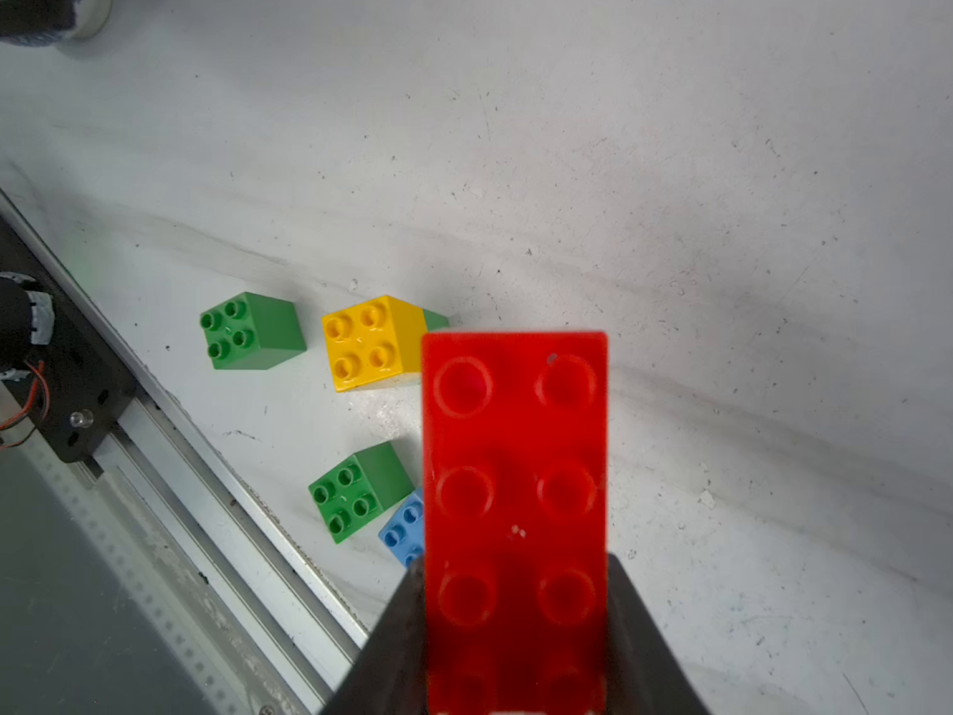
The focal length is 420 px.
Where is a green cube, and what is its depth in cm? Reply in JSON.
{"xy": [250, 326], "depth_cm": 22.9}
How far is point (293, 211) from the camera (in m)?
0.27
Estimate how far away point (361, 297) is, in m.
0.26
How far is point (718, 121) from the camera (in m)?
0.23
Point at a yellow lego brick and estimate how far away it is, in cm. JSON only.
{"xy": [375, 331], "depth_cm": 17.6}
